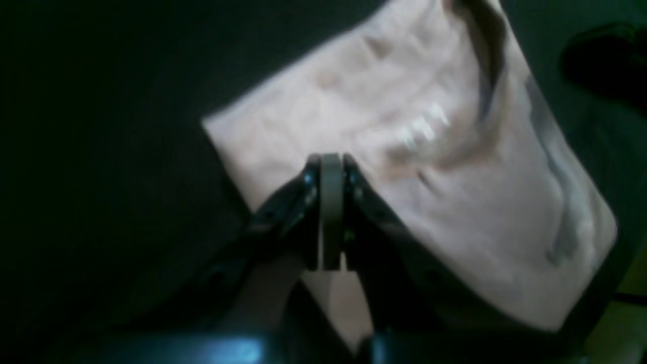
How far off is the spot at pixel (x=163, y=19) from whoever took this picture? 14.3 cm
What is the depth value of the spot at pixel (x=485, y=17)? 17.7 cm
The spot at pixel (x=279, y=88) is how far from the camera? 14.7 cm
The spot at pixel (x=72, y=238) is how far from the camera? 12.5 cm
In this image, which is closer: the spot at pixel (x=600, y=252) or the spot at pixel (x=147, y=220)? the spot at pixel (x=147, y=220)
